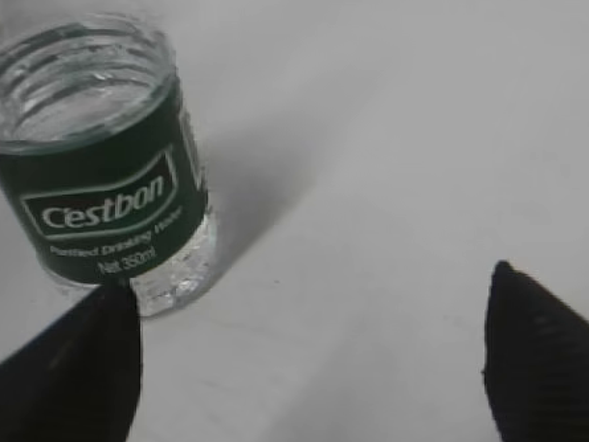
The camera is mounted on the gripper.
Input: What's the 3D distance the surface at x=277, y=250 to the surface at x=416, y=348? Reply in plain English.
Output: Going straight from the surface at x=277, y=250 to the surface at x=416, y=348 covers 0.065 m.
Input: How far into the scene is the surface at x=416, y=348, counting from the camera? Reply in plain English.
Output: The distance between the lens and the surface at x=416, y=348 is 0.214 m.
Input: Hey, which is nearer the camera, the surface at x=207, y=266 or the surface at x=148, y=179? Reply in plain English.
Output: Comparing the surface at x=207, y=266 with the surface at x=148, y=179, the nearer to the camera is the surface at x=148, y=179.
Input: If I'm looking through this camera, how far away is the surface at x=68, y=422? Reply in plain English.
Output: From where the picture was taken, the surface at x=68, y=422 is about 0.093 m away.
